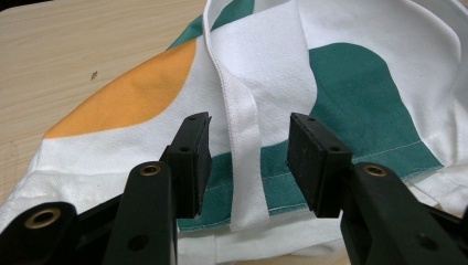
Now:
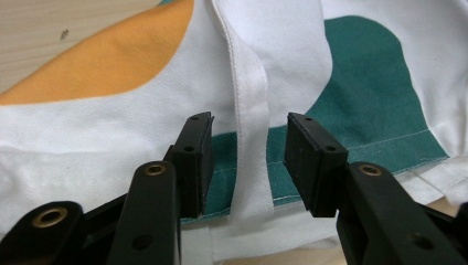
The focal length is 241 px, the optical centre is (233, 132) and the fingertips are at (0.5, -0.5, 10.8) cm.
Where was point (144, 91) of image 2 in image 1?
[157, 121]
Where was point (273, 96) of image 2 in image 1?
[266, 119]
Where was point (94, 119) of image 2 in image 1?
[118, 146]
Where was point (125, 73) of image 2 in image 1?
[142, 107]
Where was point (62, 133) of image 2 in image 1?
[93, 158]
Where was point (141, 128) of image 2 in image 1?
[156, 152]
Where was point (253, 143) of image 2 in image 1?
[247, 160]
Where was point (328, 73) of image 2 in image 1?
[314, 96]
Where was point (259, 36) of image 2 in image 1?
[251, 70]
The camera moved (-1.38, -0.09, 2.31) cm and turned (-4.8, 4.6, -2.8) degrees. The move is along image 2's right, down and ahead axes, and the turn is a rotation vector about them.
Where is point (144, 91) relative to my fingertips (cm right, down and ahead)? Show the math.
Same point in image 1: (157, 121)
Lens distortion: small
Without the rotation = (157, 121) rotated by (4.8, -4.6, 2.8) degrees = (136, 96)
Parallax in x = 136 - 144 = -8 px, too small to triangulate
Depth ≈ 16.5 cm
Right of the camera = (x - centre x) * depth / focal length = (144 - 233) * 16.5 / 241 = -6.1 cm
Down from the camera = (y - centre y) * depth / focal length = (91 - 132) * 16.5 / 241 = -2.8 cm
From the fingertips = (right, down, depth) - fingertips = (-6.1, -2.8, 16.5) - (0.5, -0.5, 10.8) = (-6.6, -2.3, 5.7) cm
Between the fingers? no
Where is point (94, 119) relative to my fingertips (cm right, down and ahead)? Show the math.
Same point in image 1: (118, 146)
Lens distortion: small
Without the rotation = (118, 146) rotated by (4.8, -4.6, 2.8) degrees = (93, 120)
Parallax in x = 93 - 94 = -1 px, too small to triangulate
Depth ≈ 15.7 cm
Right of the camera ≈ -9.2 cm
Down from the camera ≈ -0.8 cm
From the fingertips = (right, down, depth) - fingertips = (-9.2, -0.8, 15.7) - (0.5, -0.5, 10.8) = (-9.7, -0.3, 4.9) cm
Between the fingers? no
